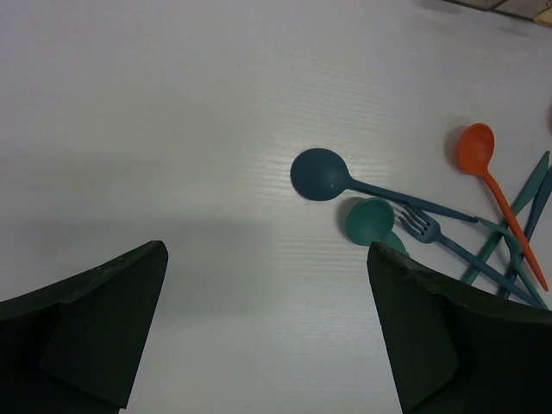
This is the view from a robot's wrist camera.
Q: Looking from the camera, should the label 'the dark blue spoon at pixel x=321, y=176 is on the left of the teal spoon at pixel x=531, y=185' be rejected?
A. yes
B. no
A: B. no
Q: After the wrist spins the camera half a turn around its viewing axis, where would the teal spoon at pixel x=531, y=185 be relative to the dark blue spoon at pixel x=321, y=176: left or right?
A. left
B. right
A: A. left
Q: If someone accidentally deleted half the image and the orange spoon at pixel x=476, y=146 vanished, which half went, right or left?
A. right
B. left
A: A. right
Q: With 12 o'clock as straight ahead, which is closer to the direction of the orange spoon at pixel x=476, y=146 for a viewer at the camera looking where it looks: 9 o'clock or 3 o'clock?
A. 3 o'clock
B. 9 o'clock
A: A. 3 o'clock
